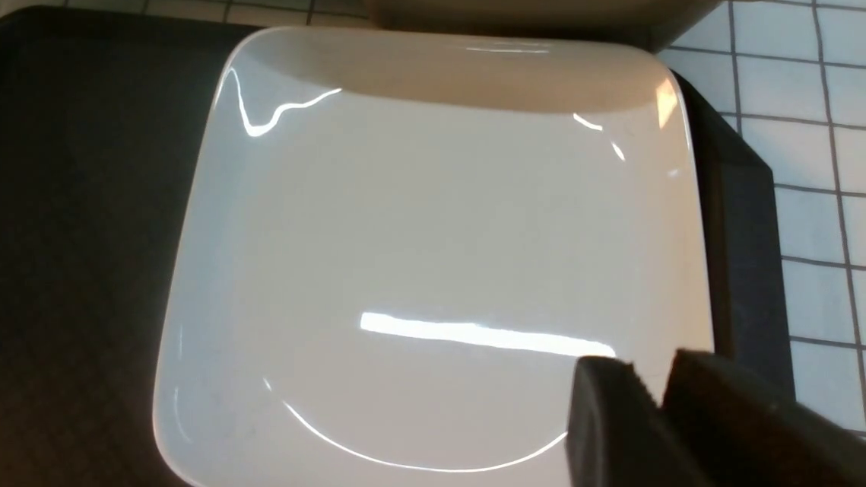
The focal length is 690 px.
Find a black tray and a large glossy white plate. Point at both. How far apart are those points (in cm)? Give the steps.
Black tray: pixel (53, 115), depth ≈ 36.5 cm
Large glossy white plate: pixel (442, 240), depth ≈ 33.7 cm
Difference in the image plane ≈ 21.3 cm
Depth difference = 36.5 − 33.7 = 2.8 cm
Distance = √(difference in the image plane² + depth difference²) = √(21.3² + 2.8²) = 21.5 cm
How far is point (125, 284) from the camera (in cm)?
32.9
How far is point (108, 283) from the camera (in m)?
0.329
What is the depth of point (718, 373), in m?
0.100
